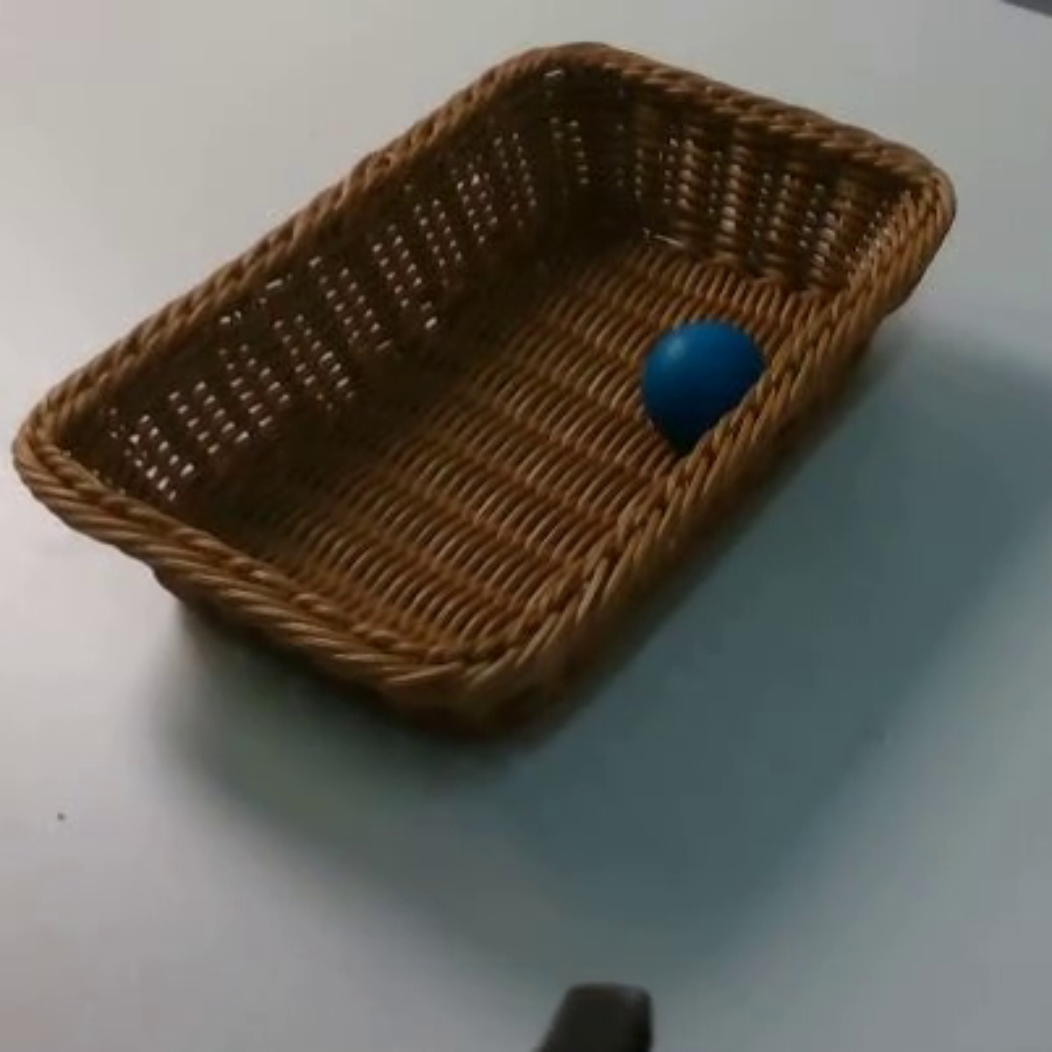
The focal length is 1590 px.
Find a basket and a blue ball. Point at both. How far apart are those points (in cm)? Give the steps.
Basket: pixel (378, 446), depth: about 55.5 cm
Blue ball: pixel (702, 367), depth: about 52.1 cm
Offset across the image: about 11.5 cm
Depth offset = 55.5 - 52.1 = 3.4 cm
Total distance = sqrt(offset across the image^2 + depth offset^2) = sqrt(11.5^2 + 3.4^2) = 12.0 cm
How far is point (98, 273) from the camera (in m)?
0.64
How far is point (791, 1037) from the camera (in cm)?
41.7
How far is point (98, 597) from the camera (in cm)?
52.3
